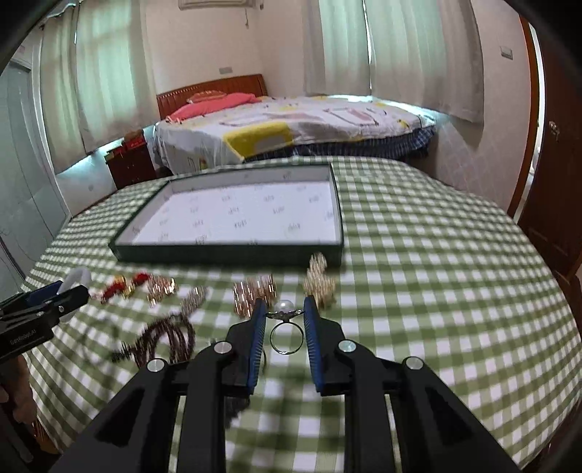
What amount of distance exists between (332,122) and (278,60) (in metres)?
2.15

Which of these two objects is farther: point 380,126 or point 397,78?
point 397,78

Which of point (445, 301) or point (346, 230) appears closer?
point (445, 301)

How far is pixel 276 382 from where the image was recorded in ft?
0.49

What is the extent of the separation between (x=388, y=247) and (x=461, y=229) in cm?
15.2

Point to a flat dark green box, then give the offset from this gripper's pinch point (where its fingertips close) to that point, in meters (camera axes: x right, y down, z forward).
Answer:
(233, 254), offset (-0.055, -0.031, 0.109)

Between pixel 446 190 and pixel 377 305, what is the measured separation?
351 millimetres

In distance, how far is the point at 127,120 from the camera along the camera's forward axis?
1640 millimetres

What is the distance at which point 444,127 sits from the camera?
3.507ft

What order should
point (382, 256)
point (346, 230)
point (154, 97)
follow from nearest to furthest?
point (382, 256) → point (346, 230) → point (154, 97)

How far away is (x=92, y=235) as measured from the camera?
0.37 m

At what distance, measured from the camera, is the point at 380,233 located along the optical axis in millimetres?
273

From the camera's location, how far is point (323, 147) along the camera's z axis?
74.3 centimetres

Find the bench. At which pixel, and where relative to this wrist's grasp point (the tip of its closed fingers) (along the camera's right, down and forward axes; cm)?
(437, 254), offset (19.2, -3.1, 10.2)

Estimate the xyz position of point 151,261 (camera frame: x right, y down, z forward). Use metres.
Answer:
(-0.183, 0.015, 0.272)

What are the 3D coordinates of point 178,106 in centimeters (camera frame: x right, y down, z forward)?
(-118.5, -163.2, 193.7)

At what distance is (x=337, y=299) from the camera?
0.673 feet

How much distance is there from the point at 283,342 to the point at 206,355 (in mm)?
118

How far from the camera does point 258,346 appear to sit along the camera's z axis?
0.08 meters
